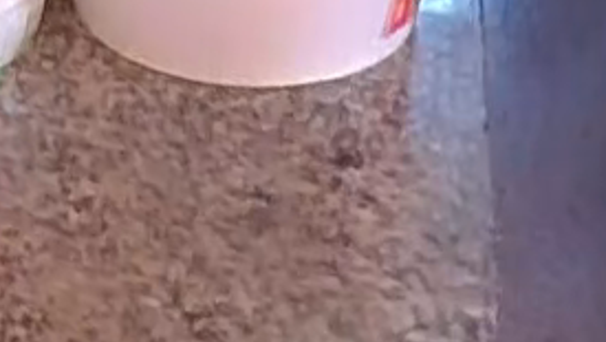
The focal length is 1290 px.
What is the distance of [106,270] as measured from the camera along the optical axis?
1.875 ft

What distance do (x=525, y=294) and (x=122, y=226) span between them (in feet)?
3.727

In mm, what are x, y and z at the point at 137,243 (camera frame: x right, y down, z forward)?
(-76, 33, 588)

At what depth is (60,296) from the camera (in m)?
0.554

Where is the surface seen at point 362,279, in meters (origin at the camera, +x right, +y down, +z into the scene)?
(0.027, 0.049, 0.587)

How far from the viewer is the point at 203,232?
1.965ft

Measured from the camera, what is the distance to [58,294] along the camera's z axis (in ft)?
1.821

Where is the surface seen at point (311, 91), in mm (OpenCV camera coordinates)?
(5, -44, 716)

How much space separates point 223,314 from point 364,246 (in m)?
0.087

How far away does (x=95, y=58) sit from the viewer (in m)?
0.717

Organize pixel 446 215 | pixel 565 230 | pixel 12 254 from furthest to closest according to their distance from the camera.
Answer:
pixel 565 230, pixel 446 215, pixel 12 254

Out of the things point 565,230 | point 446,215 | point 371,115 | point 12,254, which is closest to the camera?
point 12,254

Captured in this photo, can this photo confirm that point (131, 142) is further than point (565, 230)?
No

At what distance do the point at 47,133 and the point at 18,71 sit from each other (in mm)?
61

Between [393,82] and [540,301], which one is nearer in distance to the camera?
[393,82]

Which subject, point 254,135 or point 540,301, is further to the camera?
point 540,301

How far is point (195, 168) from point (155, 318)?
120mm

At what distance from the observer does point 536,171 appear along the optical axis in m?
1.548

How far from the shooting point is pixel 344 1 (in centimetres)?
75.8

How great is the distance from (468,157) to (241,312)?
6.81 inches

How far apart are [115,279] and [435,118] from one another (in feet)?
0.712

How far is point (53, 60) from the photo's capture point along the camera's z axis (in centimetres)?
71.5

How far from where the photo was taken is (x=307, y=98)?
0.712 metres
